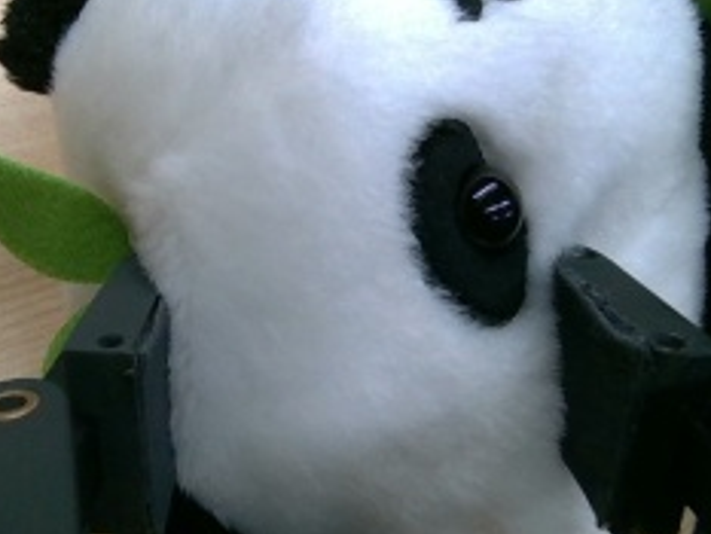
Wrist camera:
Of the spot at pixel column 337, row 413 and the spot at pixel column 13, row 334, is the latter farther from the camera? Format: JSON
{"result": true}

How long would a straight line from the spot at pixel column 224, row 230 to the spot at pixel column 654, row 209 be in inches? Format: JSON
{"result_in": 2.4}

Please report the distance between the lens and the spot at pixel column 315, row 456. Use inches. Format: JSON
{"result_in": 3.8}

Roughly how far is the spot at pixel column 13, row 334 from the spot at pixel column 315, row 456 in the actual scene in inches? Format: JSON
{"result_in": 3.2}

please estimate depth for the spot at pixel column 224, row 230
Use inches. Format: JSON
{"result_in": 3.8}

Depth reading at the spot at pixel column 685, row 90 in inches? Format: JSON
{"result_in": 4.3}

how far is the spot at pixel column 685, row 90 from the spot at pixel column 337, row 413 in real life
Use inches. Format: JSON
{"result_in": 2.9}

